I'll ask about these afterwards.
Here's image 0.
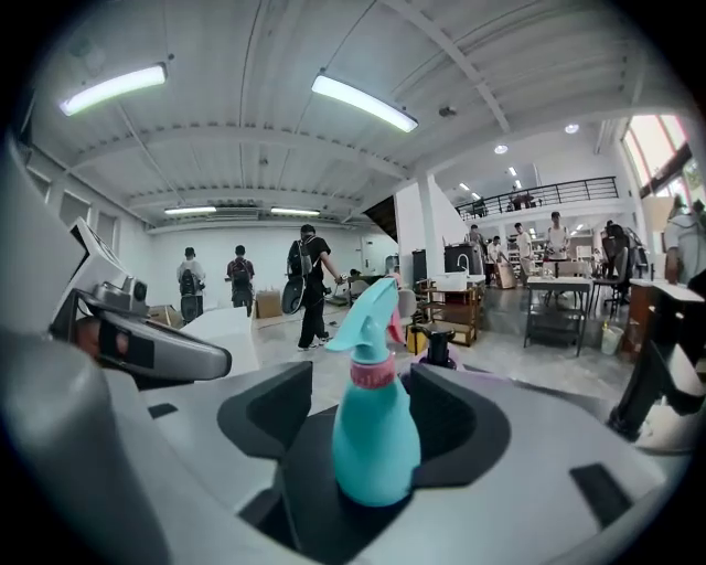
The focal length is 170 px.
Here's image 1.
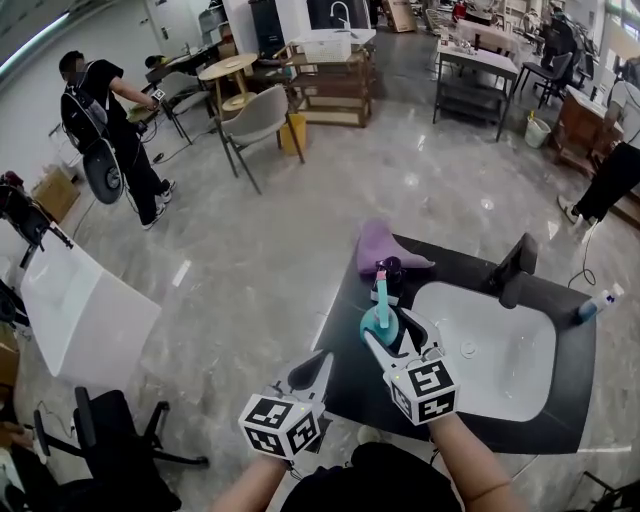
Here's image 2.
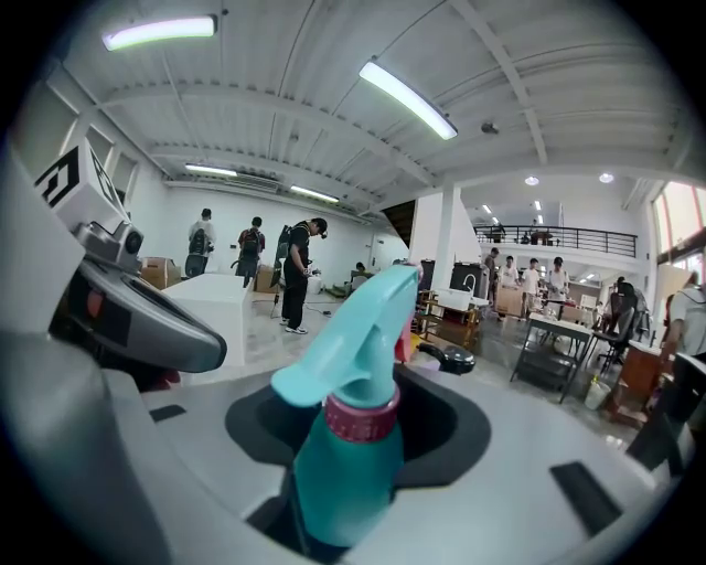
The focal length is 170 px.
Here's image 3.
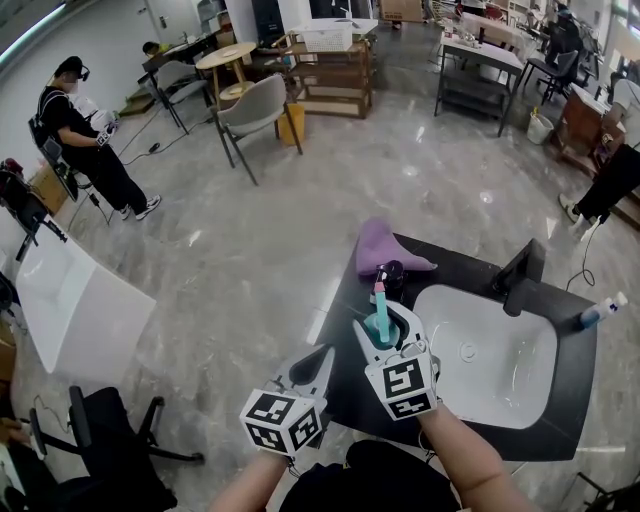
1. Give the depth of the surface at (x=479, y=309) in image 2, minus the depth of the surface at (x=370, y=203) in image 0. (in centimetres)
-209 cm
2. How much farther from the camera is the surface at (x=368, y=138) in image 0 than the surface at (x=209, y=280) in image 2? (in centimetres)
42 cm
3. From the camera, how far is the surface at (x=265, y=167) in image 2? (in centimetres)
277 cm
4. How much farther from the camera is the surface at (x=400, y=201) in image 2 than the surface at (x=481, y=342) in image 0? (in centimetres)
185 cm
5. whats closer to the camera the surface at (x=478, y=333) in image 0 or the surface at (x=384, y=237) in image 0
the surface at (x=478, y=333) in image 0
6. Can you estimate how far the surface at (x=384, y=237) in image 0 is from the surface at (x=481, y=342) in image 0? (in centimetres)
461 cm
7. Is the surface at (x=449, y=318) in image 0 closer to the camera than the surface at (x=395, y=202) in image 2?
yep
